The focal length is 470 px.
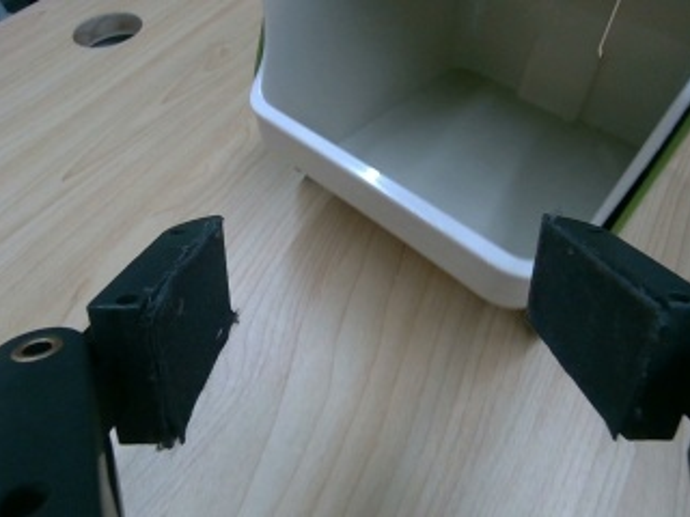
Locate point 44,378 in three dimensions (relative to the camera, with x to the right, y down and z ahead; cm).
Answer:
(-4.1, 1.6, 6.4)

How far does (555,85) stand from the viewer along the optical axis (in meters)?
0.252

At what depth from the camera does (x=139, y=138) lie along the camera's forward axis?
274 millimetres

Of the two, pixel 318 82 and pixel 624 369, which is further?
pixel 318 82

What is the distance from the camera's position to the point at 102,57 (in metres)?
0.329

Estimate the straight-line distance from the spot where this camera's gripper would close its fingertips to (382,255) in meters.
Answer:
0.110

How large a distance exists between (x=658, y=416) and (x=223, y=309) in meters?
0.084

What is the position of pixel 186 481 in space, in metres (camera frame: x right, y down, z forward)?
(-0.055, 0.078, 0.163)

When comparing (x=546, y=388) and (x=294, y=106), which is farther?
(x=294, y=106)

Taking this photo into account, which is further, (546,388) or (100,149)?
(100,149)

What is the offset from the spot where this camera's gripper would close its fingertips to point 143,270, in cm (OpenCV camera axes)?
(-4.1, 0.7, -2.6)

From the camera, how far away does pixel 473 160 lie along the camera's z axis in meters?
0.241

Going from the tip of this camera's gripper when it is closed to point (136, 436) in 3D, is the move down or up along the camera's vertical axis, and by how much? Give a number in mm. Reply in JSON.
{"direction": "down", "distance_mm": 34}

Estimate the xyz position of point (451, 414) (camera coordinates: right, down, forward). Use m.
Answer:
(0.039, 0.058, 0.172)

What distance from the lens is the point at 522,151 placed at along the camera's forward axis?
243mm

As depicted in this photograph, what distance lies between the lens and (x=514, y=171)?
0.236 meters

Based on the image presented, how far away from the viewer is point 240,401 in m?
0.178

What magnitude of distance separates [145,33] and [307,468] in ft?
1.079

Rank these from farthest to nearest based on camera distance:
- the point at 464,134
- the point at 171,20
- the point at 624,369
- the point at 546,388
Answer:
the point at 171,20 > the point at 464,134 > the point at 546,388 > the point at 624,369

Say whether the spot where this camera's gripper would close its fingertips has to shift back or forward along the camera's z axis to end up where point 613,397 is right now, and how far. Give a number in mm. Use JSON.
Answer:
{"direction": "back", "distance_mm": 28}

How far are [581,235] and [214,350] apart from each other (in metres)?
0.078

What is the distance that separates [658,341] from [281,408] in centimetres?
13.5

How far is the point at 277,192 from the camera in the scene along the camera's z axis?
24.3 centimetres

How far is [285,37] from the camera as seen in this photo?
19.8cm

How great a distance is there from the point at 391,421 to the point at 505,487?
1.73 inches

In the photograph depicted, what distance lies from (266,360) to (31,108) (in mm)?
241

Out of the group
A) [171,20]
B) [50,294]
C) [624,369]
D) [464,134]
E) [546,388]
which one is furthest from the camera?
[171,20]
